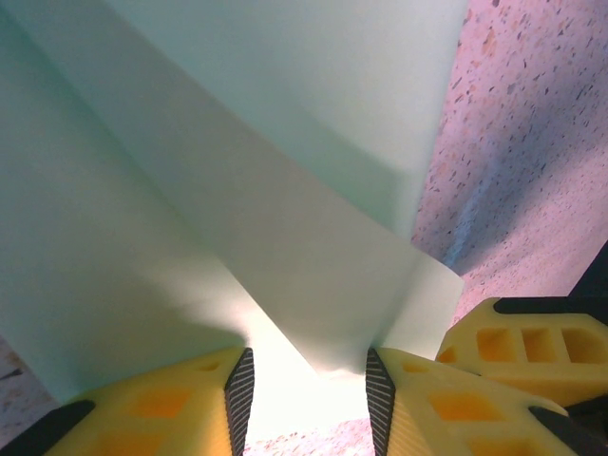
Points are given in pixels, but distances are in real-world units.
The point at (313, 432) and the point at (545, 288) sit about 0.302 meters from each other.
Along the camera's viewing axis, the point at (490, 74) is 0.098 meters out.
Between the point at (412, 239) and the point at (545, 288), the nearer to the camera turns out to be the point at (412, 239).
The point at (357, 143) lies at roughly 0.079 meters from the camera.
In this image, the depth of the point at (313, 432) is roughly 0.155 meters.
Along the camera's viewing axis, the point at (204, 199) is 0.062 meters out.
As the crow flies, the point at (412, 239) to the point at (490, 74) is 0.052 meters.
